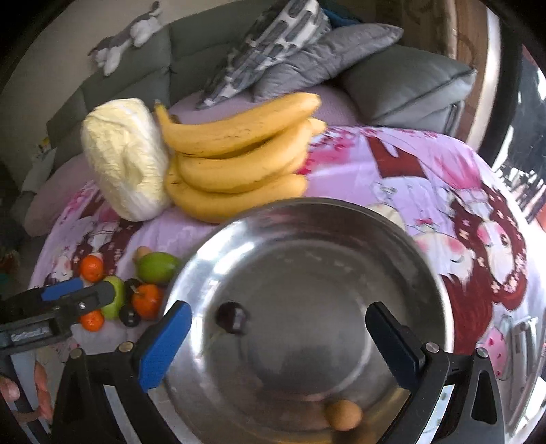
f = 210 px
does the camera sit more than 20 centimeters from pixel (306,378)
no
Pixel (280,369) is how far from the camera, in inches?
Depth: 5.8 inches.
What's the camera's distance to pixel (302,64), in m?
Its depth is about 0.357 meters.
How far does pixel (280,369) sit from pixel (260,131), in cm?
22.3 centimeters
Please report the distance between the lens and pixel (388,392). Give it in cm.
Depth: 11.8 centimeters.
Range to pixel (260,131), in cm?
Pixel (260,131) sits about 19.7 centimeters away.
